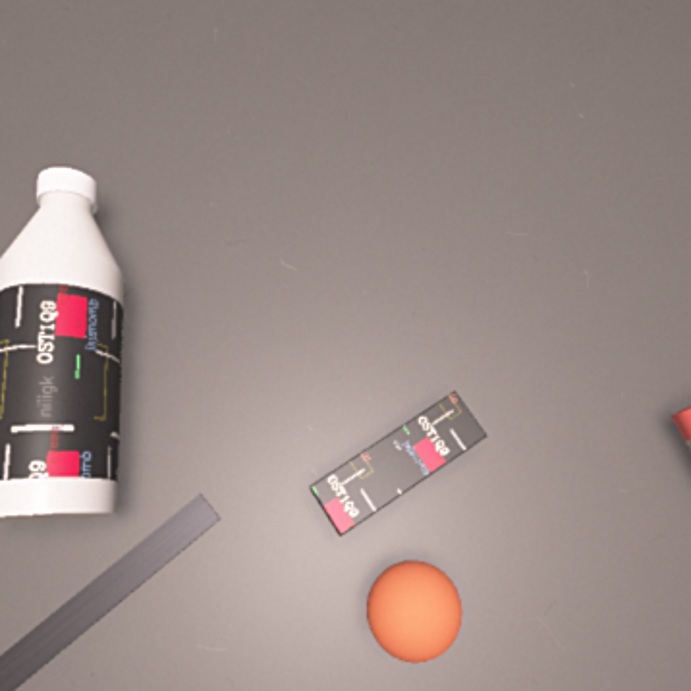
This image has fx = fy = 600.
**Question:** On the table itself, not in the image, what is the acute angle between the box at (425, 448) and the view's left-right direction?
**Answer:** Approximately 33 degrees

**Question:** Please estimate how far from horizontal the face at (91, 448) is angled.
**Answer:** Approximately 57 degrees

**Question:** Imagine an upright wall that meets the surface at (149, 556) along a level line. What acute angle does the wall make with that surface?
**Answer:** Approximately 89 degrees

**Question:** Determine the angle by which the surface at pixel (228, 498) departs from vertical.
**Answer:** Approximately 90 degrees

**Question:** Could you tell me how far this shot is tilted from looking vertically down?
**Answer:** Approximately 18 degrees

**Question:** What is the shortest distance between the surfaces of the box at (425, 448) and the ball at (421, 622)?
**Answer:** Approximately 2.5 centimeters

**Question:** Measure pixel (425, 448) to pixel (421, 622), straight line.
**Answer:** Approximately 8.1 centimeters

